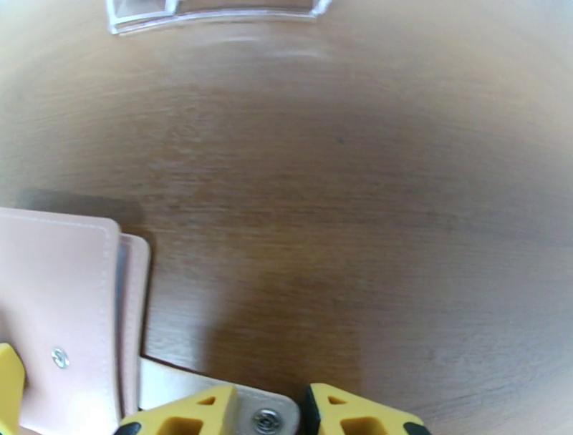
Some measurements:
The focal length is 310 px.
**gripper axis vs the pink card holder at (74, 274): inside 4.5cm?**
no

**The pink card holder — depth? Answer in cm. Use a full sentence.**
In camera coordinates, the pink card holder has a depth of 8.8cm.

